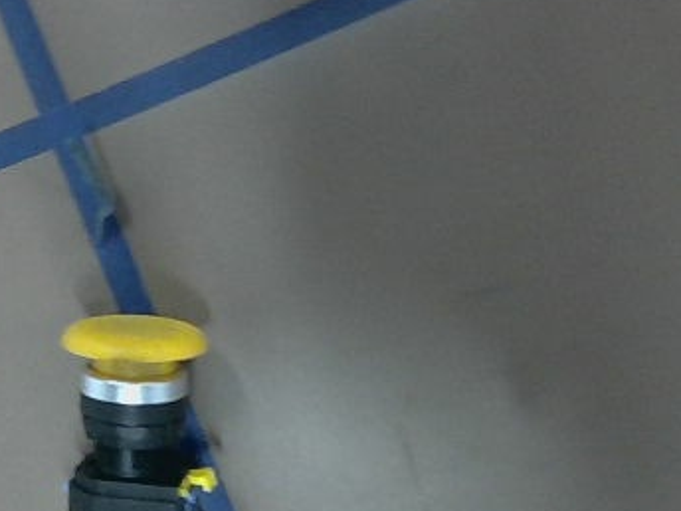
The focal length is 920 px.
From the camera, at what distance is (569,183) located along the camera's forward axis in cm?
26.0

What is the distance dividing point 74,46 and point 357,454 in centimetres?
14.2

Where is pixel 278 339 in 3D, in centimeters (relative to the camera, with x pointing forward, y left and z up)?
(26.3, 1.8, -2.4)

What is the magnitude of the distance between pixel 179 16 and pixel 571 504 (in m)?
0.176

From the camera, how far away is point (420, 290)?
26.1 centimetres

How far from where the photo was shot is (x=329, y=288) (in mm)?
262

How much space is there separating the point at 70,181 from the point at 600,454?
17.0 centimetres

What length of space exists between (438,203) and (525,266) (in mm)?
30

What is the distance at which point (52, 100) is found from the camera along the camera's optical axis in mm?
263

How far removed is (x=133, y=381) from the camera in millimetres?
232

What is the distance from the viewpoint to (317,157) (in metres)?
0.261

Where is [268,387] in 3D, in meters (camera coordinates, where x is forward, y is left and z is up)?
(0.264, 0.021, -0.038)

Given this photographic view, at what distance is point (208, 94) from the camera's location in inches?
10.31

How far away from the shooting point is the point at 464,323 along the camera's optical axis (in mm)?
261

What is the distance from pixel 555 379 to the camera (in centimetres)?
26.1

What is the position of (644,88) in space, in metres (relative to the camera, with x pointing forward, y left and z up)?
(0.258, -0.081, 0.044)

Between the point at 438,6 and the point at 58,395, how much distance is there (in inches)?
6.09

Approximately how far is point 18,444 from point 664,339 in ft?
0.620
